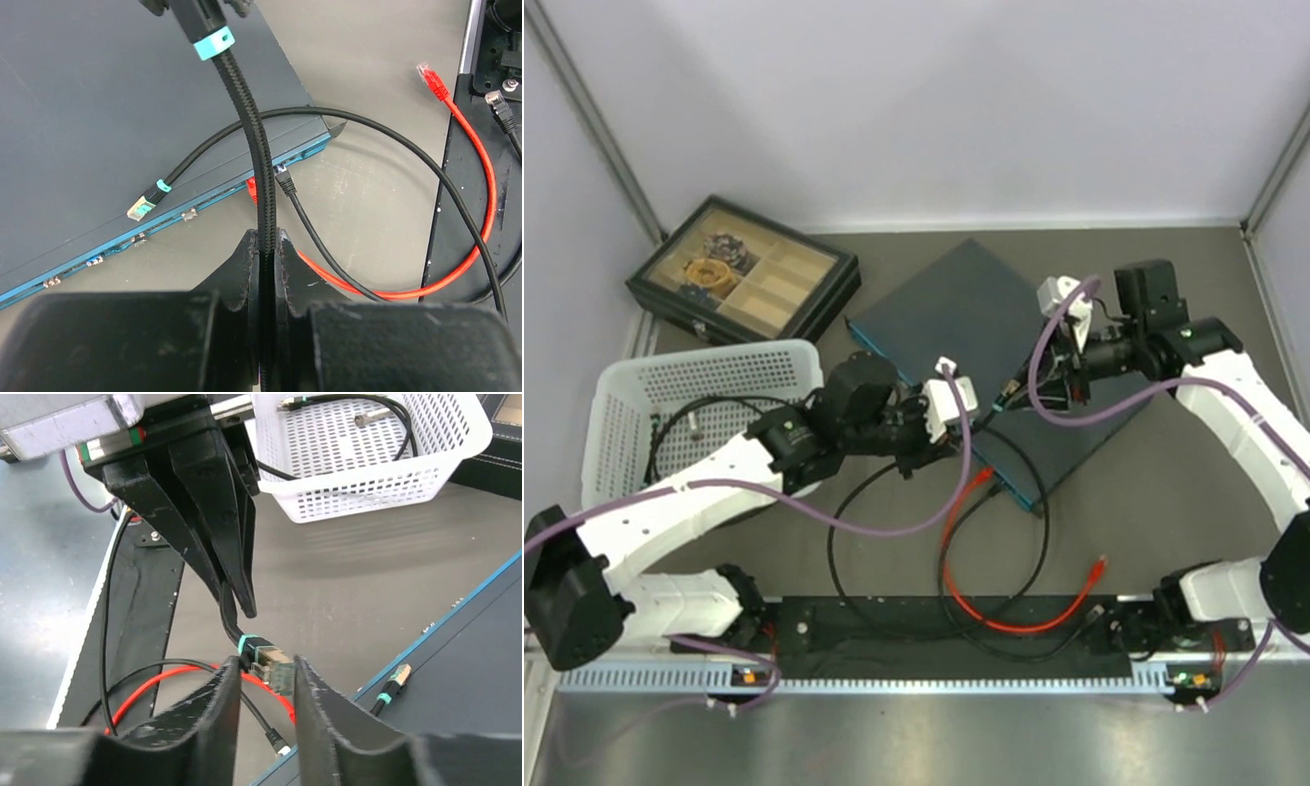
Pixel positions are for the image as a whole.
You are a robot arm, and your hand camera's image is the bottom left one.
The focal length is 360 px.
If I'm looking through this camera, how far away is the teal-banded plug at (278, 667)?
[A] 0.06 m
[B] 0.13 m
[C] 0.09 m
Answer: [B] 0.13 m
